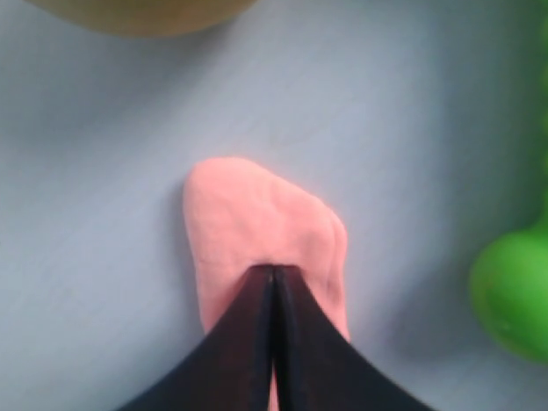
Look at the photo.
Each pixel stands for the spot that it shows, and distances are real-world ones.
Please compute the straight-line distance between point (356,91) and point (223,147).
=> about 3.6 centimetres
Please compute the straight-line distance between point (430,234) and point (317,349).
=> about 5.0 centimetres
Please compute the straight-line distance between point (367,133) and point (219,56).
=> about 4.2 centimetres
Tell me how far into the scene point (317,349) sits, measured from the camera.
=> about 7.8 centimetres
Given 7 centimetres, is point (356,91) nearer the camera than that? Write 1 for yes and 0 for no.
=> 0
